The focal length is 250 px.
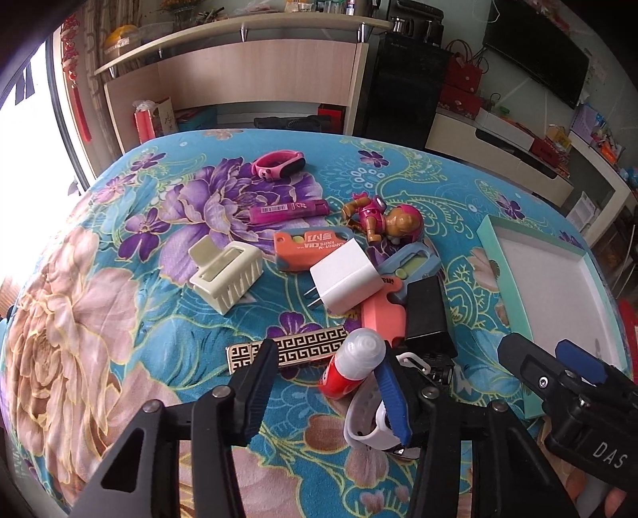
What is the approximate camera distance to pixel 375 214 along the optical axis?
222 millimetres

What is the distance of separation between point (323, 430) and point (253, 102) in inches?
69.00

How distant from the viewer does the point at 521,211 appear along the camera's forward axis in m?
0.313

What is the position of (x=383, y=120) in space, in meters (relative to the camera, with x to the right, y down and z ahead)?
(0.303, -0.811, 1.018)

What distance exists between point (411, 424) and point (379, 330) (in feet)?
0.325

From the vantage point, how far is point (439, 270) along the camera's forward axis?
0.695ft

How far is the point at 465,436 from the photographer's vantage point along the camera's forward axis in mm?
62

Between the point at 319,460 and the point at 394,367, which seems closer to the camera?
the point at 394,367

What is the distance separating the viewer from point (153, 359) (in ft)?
0.471

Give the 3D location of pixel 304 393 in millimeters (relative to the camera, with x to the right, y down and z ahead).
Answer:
(-13, 74, 148)

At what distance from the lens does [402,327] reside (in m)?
0.165

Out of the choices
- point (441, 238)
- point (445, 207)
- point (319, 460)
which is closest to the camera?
point (319, 460)

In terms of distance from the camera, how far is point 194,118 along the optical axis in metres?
1.084

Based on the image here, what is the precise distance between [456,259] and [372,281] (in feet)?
0.432

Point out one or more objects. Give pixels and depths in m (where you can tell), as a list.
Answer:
- orange carrot knife (311, 249): 0.195 m
- red glue stick (353, 365): 0.102 m
- magenta marker (289, 209): 0.236 m
- gold patterned bar (287, 351): 0.150 m
- white watch band (369, 428)
- black box (429, 315): 0.150 m

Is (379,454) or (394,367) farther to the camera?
(379,454)

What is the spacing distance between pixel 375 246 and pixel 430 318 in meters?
0.105

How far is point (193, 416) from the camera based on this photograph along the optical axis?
0.060 meters
